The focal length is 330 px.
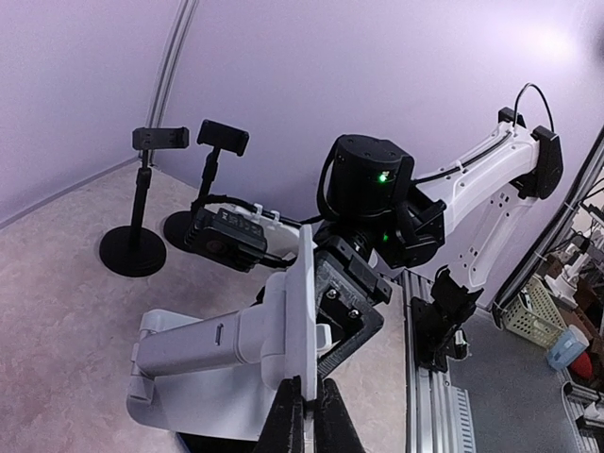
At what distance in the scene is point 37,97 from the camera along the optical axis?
0.39 meters

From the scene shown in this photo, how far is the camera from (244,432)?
15.0 centimetres

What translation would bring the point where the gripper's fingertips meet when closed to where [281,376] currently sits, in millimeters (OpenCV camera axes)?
(-8, -3, 5)

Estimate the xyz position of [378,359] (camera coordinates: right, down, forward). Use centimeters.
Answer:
(12.6, 21.8, 51.4)

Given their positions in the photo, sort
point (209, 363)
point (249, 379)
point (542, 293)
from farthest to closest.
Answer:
point (542, 293), point (249, 379), point (209, 363)

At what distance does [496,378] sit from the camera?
1.844 feet

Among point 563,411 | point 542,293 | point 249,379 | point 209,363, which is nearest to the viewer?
point 209,363

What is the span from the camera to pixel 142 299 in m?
0.43

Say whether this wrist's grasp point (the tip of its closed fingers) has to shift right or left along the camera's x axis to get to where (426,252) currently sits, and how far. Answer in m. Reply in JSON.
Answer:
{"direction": "right", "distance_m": 0.122}

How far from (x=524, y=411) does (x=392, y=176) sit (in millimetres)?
601

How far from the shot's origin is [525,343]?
2.350 feet

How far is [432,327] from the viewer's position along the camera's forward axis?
1.893 feet

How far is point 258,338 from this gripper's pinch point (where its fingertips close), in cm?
2.8

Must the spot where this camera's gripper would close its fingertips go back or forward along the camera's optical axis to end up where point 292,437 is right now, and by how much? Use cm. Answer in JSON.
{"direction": "back", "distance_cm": 2.9}

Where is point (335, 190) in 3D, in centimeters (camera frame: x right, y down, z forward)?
(2.8, -3.2, 28.9)

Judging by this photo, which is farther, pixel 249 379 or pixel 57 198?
pixel 57 198

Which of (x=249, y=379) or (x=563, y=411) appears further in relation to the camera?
(x=563, y=411)

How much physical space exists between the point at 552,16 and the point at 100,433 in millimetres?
1030

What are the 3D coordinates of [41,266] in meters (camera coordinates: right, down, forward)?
(-0.381, 0.058, 0.381)

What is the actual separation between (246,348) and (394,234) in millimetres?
218

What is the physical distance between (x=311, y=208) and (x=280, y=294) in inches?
26.69

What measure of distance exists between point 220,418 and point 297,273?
10.1cm

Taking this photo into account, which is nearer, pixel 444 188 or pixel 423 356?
pixel 444 188

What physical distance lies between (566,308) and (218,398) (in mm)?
1493

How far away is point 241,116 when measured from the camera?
735mm

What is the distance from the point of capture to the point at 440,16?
1.804ft

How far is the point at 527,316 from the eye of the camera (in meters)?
0.71
